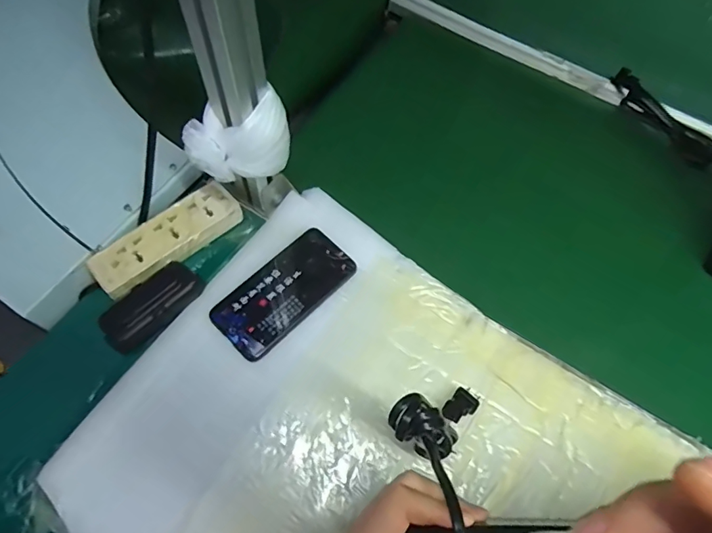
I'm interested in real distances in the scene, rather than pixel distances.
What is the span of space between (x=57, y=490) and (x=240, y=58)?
416 millimetres

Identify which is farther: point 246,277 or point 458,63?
point 458,63

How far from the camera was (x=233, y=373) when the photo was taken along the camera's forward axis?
0.487 metres

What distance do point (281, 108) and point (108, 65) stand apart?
1.119 feet

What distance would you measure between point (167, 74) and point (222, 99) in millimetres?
309

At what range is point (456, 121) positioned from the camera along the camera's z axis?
0.723 m

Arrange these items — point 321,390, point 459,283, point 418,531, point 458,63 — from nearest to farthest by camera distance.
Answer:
point 418,531
point 321,390
point 458,63
point 459,283

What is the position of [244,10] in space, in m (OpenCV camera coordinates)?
(-0.084, -0.193, 0.362)

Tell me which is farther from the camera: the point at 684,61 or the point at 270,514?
the point at 684,61

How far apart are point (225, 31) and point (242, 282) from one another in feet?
0.849

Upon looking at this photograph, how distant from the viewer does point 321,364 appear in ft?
1.616

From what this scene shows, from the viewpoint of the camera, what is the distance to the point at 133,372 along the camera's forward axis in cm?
48.2

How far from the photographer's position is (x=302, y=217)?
55.5 centimetres

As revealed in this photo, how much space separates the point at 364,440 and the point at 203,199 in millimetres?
321

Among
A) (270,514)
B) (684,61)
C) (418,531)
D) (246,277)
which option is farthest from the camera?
(684,61)

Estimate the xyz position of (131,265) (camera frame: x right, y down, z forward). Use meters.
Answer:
(-0.240, -0.001, 0.512)

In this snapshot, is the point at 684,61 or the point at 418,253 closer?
the point at 418,253

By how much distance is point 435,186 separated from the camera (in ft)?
2.449

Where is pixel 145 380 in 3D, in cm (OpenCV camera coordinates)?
(-21.2, 11.5, 48.2)

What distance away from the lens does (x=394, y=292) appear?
53.2 cm

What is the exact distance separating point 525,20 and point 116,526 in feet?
3.997

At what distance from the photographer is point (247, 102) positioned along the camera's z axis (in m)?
0.430

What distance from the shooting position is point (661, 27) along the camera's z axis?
1112mm
